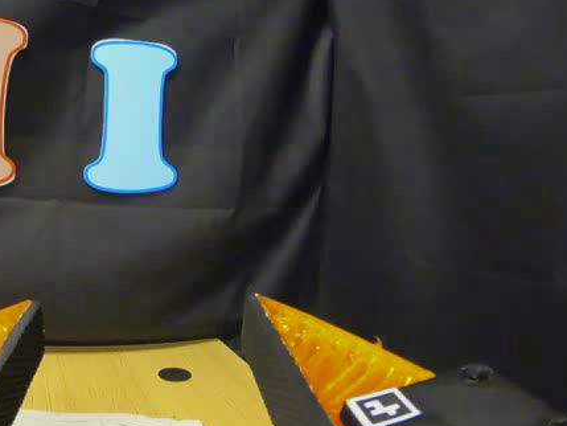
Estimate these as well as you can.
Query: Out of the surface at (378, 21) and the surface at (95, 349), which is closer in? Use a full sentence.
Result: Between the surface at (95, 349) and the surface at (378, 21), the nearer to the camera turns out to be the surface at (95, 349).
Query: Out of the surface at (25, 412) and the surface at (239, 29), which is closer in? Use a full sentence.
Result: Between the surface at (239, 29) and the surface at (25, 412), the nearer to the camera turns out to be the surface at (25, 412).
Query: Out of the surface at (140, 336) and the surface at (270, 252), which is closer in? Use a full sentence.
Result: Between the surface at (270, 252) and the surface at (140, 336), the nearer to the camera turns out to be the surface at (140, 336).
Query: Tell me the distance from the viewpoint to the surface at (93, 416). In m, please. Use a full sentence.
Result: The camera is separated from the surface at (93, 416) by 0.481 m.
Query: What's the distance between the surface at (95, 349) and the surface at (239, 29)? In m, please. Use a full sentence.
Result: The distance separating the surface at (95, 349) and the surface at (239, 29) is roughly 0.789 m.
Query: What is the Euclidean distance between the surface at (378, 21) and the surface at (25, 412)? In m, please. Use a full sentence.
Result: As the crow flies, the surface at (378, 21) to the surface at (25, 412) is 1.170 m.
